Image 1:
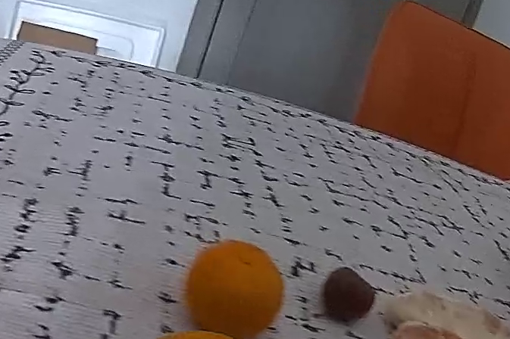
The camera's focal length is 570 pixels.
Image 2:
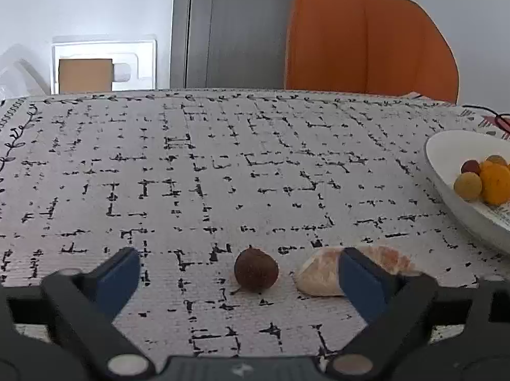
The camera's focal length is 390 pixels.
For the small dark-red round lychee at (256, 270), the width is 0.026 m.
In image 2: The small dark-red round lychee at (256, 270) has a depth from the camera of 0.206 m.
